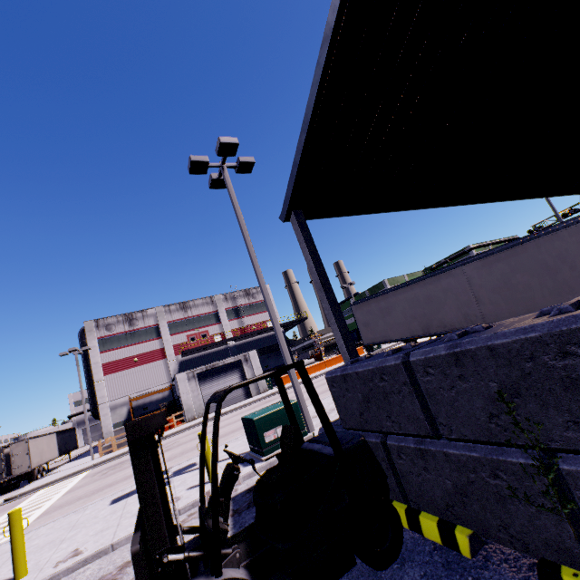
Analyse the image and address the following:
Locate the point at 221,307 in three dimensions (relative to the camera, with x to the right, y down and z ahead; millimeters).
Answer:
(-10013, 2586, 42438)

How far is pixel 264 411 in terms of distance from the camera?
8.04m

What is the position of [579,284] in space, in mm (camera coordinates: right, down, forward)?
(8799, -179, 8812)

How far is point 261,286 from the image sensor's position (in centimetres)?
965

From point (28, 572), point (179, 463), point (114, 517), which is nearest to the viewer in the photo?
point (28, 572)

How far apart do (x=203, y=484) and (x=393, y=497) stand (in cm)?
262

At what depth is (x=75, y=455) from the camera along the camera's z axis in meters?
49.1

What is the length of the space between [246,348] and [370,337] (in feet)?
90.2

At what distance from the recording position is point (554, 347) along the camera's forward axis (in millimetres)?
2125

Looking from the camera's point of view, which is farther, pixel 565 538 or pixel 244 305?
pixel 244 305

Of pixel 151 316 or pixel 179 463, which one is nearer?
pixel 179 463

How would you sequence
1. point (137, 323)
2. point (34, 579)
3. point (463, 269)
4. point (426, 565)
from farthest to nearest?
point (137, 323) → point (463, 269) → point (34, 579) → point (426, 565)

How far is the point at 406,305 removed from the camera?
14.6 m

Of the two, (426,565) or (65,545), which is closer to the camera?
(426,565)

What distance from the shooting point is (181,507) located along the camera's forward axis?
629cm

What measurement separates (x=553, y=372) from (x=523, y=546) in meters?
1.76

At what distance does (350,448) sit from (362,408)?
3.64 ft

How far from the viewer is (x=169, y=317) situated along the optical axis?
39344mm

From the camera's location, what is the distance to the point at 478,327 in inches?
119

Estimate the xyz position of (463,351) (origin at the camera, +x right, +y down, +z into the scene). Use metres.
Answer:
(1.64, 0.58, 2.74)

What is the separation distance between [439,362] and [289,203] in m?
4.85

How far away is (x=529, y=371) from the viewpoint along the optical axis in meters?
2.29

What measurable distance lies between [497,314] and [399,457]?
974 cm
